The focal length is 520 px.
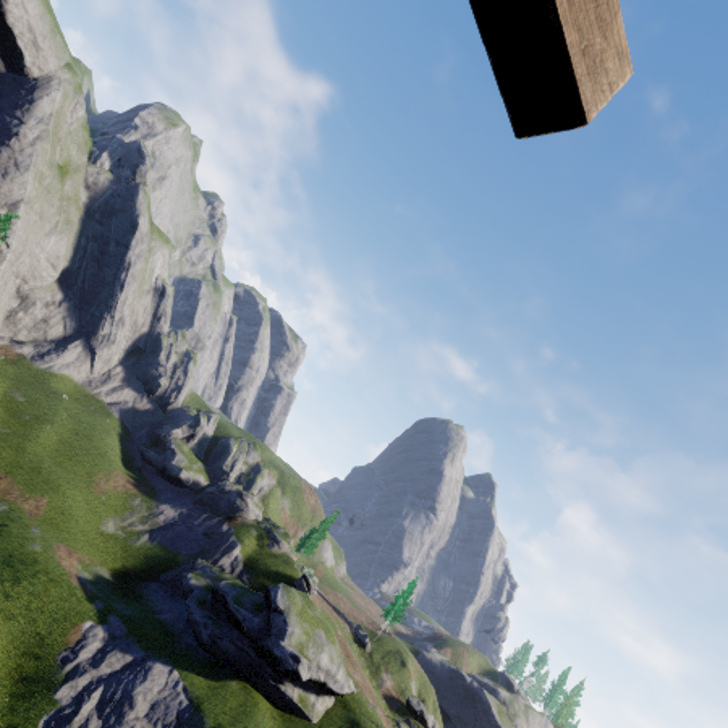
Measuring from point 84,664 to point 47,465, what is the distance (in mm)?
24886

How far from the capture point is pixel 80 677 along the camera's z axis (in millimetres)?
35986

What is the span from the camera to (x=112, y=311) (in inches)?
2991

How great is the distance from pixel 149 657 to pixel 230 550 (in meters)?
19.2

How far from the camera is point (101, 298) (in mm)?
76591

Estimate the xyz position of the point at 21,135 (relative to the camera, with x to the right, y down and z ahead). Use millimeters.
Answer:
(-46300, -30858, 66047)

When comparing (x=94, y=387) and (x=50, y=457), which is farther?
(x=94, y=387)

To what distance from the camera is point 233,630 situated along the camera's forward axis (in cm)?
4482

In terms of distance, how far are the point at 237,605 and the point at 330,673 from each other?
9.95 metres

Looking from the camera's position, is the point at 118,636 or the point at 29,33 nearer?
the point at 118,636

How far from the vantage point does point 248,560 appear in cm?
5881

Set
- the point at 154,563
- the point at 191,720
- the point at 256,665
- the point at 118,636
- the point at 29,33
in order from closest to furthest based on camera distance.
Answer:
the point at 191,720
the point at 118,636
the point at 256,665
the point at 154,563
the point at 29,33

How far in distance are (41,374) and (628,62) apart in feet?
259

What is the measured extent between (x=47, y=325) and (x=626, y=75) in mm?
85064

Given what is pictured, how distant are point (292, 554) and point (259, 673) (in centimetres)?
2174

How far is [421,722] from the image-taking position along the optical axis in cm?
6355

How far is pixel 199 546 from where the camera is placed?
59.1 m

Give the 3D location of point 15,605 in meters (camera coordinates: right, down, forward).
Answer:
(-25.67, 17.65, 37.10)

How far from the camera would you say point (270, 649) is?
41971mm

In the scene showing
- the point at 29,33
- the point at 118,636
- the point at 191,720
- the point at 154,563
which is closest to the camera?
the point at 191,720

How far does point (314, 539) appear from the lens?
247ft

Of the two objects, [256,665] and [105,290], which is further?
[105,290]

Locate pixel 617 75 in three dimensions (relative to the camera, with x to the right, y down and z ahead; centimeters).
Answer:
(85, -98, 177)
